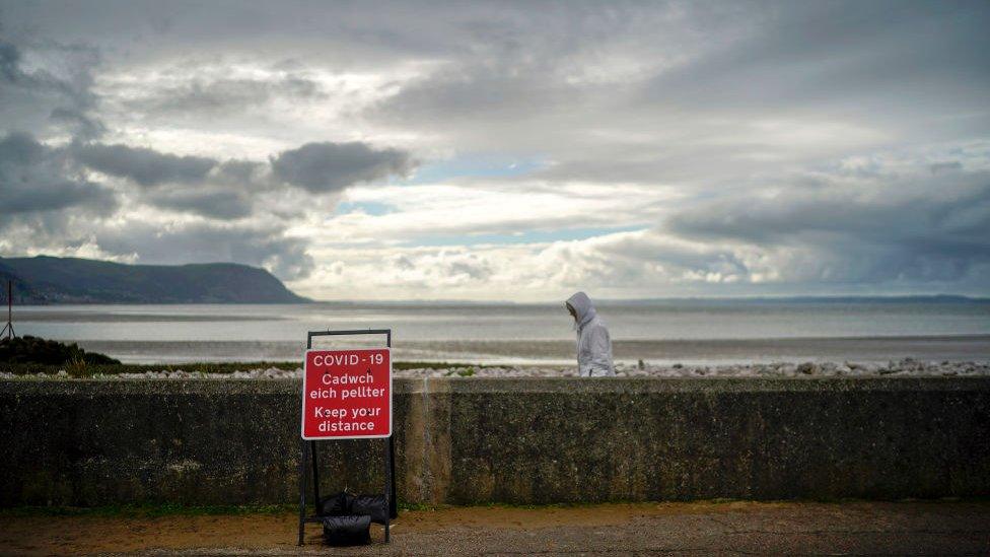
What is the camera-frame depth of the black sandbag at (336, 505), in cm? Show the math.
Edge pixels: (319, 504), (351, 504)
Actual size parallel to the image plane ≈ 25.3 cm
Apparent size = 351 − 319 = 32 px
Focal length ≈ 830 px
Distance from the camera = focal length × actual size ÷ apparent size = 830 × 25.3 ÷ 32 = 656.2 cm
